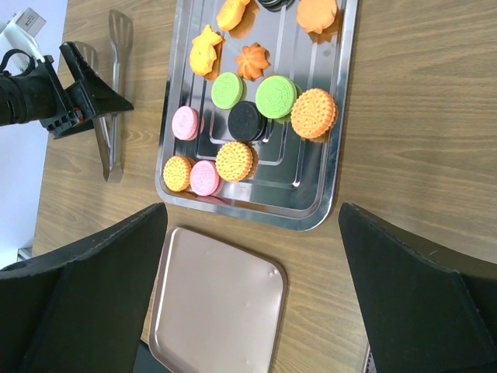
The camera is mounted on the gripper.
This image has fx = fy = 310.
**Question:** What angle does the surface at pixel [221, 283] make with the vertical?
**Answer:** 89°

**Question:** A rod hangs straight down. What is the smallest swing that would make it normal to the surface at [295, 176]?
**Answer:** 1°

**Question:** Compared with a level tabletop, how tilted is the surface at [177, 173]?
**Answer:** 3°

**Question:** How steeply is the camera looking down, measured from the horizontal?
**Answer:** 55°

